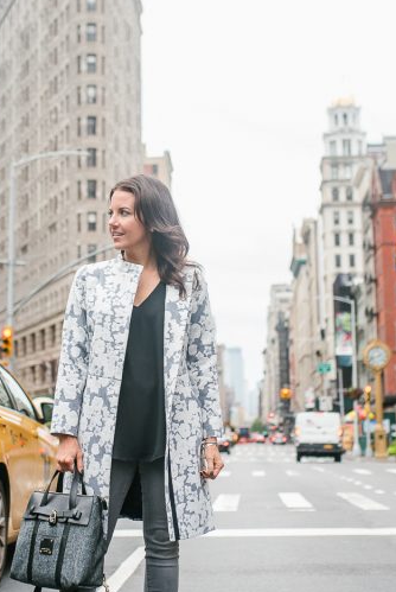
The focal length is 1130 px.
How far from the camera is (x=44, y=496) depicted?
412 centimetres

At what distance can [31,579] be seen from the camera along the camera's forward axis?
3.97m

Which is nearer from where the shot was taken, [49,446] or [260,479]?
[49,446]

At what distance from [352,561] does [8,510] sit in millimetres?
3038

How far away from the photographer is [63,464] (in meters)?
4.16

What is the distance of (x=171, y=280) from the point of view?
14.5 feet

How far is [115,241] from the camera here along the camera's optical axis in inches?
170

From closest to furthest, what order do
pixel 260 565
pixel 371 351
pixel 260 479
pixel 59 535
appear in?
pixel 59 535 < pixel 260 565 < pixel 260 479 < pixel 371 351

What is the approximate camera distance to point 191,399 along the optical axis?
4.39 metres

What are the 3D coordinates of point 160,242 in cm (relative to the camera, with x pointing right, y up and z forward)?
(-15, 21, 444)

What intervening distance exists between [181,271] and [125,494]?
893 mm

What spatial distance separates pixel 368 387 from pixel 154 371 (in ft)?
214

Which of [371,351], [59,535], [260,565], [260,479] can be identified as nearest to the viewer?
[59,535]

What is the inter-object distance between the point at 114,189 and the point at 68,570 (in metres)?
1.56

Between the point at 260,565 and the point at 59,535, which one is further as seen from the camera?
the point at 260,565

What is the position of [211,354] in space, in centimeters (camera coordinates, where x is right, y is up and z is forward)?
(5, -23, 443)

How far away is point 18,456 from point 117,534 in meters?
4.26

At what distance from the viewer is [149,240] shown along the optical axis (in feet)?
14.6

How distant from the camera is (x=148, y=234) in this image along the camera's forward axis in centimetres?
445

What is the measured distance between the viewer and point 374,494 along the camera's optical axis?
18.9 metres

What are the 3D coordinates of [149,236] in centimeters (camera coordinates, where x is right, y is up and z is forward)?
(-19, 23, 445)

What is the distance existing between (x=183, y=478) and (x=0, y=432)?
3.41 m

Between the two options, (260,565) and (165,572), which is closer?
(165,572)
